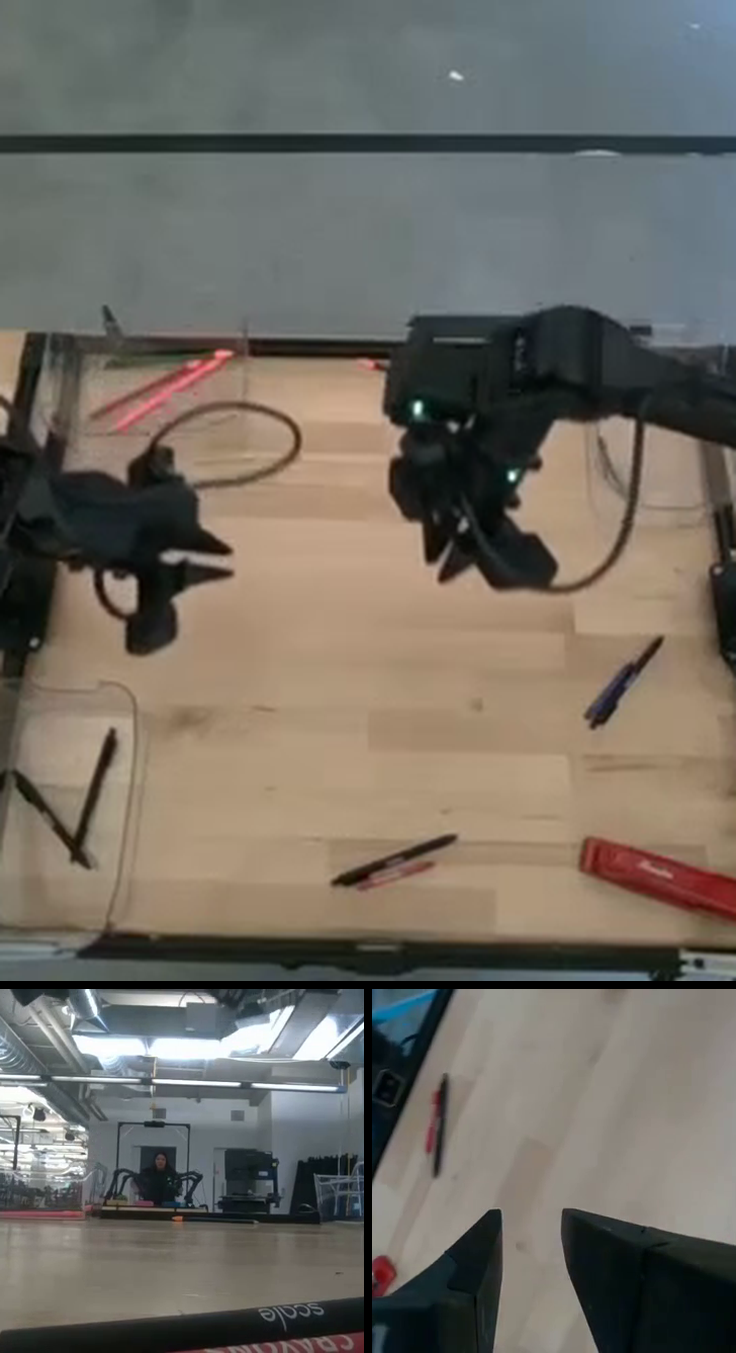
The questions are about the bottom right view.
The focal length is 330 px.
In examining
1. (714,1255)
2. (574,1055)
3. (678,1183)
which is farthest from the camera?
(574,1055)

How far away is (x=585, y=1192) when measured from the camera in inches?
15.37

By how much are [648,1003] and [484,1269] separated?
1.396 ft

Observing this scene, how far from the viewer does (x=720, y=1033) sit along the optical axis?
38.8 cm

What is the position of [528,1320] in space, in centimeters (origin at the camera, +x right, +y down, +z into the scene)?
(-3.1, 17.4, 38.2)

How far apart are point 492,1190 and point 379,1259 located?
187 millimetres

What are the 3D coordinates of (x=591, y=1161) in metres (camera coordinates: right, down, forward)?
(0.041, -0.011, 0.394)

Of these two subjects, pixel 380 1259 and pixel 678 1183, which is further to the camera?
pixel 380 1259

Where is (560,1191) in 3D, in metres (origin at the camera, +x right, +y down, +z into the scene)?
(0.006, 0.025, 0.396)

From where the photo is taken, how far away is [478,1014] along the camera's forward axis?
451 millimetres

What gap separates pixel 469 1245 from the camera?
7.3 cm

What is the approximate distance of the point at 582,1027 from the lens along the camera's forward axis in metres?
0.420

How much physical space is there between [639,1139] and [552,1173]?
10.5cm

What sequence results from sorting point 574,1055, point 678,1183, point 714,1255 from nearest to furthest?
point 714,1255, point 678,1183, point 574,1055

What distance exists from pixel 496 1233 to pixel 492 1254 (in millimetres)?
13

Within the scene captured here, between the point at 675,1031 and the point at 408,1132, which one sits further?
the point at 408,1132

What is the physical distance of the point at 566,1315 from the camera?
37.5 centimetres

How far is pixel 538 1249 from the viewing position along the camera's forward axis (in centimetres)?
39.1

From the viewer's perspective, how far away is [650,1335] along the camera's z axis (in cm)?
6.1

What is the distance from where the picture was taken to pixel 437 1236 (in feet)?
1.369

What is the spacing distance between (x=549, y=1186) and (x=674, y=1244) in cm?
33.0

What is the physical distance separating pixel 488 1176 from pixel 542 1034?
19.7 centimetres
